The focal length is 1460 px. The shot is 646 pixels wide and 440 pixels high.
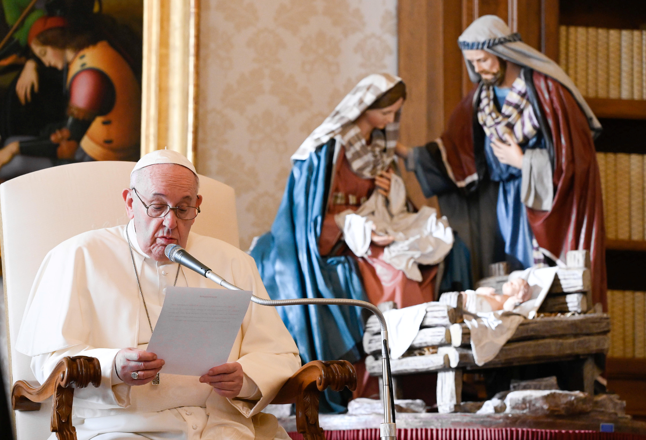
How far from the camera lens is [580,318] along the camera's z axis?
688 cm

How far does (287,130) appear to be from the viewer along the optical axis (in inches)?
378

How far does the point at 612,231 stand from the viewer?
9.24 meters

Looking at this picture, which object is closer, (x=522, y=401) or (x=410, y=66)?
(x=522, y=401)

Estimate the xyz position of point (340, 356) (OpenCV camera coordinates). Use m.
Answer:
(0.09, 0.68, 7.23)

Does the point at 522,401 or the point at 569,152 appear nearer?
the point at 522,401

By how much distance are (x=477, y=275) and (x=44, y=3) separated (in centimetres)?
297

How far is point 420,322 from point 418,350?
155 mm

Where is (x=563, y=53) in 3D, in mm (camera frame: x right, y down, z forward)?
(1631, -1133, 9875)

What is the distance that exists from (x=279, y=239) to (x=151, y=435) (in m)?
4.06

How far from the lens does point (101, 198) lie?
4.89 metres

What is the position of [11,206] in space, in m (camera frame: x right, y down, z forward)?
(-0.99, -0.04, 4.61)

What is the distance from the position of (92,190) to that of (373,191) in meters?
3.65

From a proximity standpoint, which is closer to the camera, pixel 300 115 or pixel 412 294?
pixel 412 294

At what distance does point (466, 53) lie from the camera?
340 inches

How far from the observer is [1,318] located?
7578 mm

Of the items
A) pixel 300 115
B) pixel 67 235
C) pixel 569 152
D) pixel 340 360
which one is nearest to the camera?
pixel 340 360

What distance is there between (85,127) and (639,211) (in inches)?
138

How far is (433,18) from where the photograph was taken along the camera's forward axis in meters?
9.87

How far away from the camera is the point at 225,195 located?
536cm

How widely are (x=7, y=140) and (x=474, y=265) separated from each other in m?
2.82

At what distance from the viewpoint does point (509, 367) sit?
7551 mm

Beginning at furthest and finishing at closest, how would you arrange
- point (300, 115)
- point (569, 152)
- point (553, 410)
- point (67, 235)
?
point (300, 115) > point (569, 152) > point (553, 410) > point (67, 235)
